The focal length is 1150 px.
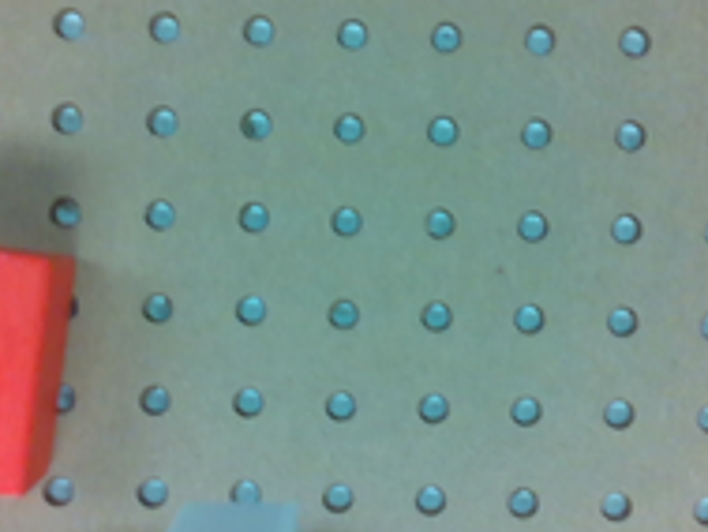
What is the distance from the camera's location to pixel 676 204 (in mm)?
307

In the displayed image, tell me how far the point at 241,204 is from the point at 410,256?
47 millimetres

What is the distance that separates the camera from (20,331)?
0.912 feet

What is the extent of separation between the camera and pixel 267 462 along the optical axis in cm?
30.9

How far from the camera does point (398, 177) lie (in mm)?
306

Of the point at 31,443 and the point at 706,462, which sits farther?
the point at 706,462

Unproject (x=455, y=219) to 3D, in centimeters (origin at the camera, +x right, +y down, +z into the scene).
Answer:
(2.7, -1.3, 30.7)

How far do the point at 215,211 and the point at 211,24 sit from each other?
0.050 m

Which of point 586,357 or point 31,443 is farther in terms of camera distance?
point 586,357

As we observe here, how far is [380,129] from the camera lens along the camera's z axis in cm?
30.6

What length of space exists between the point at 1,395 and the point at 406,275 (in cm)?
10.7

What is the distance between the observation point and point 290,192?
12.05 inches

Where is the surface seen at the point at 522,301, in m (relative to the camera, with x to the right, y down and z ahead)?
(0.045, 0.010, 0.308)

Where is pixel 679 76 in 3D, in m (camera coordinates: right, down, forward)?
(0.087, -0.050, 0.306)

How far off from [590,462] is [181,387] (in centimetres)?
11.1

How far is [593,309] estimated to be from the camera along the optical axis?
0.308 m

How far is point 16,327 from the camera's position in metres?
0.278

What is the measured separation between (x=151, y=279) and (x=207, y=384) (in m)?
0.032

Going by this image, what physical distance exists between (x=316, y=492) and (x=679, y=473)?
0.320 feet

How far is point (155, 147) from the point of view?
0.305 meters

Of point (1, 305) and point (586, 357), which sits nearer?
point (1, 305)
